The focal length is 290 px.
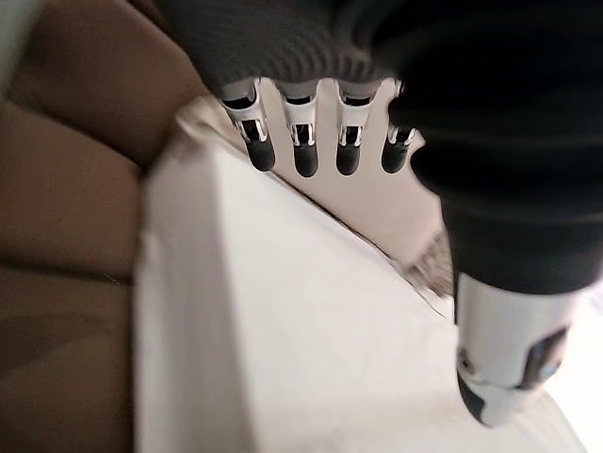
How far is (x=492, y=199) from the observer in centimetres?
5.3

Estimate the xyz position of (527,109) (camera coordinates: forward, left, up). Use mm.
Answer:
(43, -32, 20)

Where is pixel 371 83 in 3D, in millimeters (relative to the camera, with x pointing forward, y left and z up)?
(102, -22, 55)

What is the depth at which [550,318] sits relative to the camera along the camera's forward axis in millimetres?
62

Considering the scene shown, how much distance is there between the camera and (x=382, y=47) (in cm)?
5.6

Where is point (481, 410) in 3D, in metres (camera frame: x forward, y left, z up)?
(0.083, -0.049, -0.047)

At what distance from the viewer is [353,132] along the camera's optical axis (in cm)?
16.5

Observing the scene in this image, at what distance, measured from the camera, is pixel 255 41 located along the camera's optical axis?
0.07 m

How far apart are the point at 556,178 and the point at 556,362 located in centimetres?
4.7

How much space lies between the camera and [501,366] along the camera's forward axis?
72 mm

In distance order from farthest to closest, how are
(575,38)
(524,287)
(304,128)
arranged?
1. (304,128)
2. (524,287)
3. (575,38)

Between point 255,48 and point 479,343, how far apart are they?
0.09 m

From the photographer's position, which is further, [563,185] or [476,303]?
[476,303]

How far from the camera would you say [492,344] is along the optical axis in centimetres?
7.1

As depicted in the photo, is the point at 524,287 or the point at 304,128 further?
the point at 304,128

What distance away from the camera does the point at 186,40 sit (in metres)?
0.07

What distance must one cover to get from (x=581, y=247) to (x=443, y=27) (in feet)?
0.15

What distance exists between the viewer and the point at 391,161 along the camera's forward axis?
0.19m

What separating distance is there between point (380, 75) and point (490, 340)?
0.220ft

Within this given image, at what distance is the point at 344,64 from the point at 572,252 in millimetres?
61

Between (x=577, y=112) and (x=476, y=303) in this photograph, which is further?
(x=476, y=303)

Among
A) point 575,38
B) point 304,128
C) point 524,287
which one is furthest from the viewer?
point 304,128
